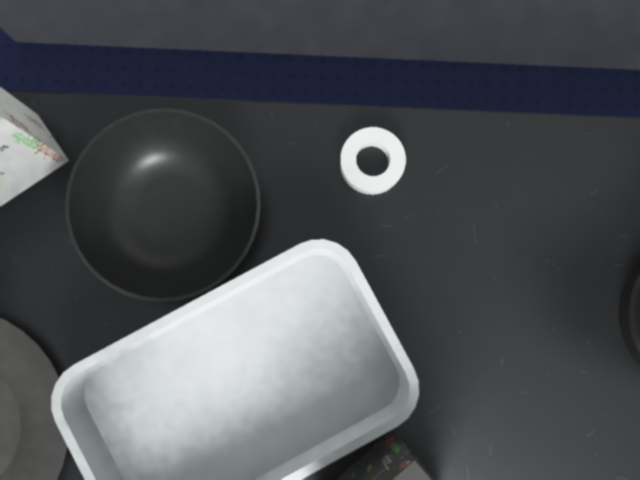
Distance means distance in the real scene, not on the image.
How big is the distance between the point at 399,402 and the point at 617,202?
28.2 cm

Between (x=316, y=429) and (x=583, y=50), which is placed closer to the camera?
(x=316, y=429)

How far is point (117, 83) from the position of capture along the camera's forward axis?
66.70 inches

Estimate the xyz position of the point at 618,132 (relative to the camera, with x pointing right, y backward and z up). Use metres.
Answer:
(0.283, -0.849, 0.102)

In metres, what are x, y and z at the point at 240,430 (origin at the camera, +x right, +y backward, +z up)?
(-0.073, -0.817, -0.174)

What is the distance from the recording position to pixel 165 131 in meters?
0.812

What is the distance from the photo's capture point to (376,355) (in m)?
0.825

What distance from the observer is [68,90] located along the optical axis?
5.549 ft

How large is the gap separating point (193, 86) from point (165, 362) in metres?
0.968

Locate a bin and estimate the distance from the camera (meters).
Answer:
(243, 379), 0.821 meters

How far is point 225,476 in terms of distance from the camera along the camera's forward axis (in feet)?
2.669

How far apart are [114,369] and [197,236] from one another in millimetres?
143

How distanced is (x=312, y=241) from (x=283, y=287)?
3.59 inches

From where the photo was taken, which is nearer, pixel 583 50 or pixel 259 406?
pixel 259 406

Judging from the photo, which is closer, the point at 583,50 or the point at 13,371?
the point at 13,371

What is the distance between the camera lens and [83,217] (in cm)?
79.7

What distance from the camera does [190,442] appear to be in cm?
81.6

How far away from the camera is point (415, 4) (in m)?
1.407
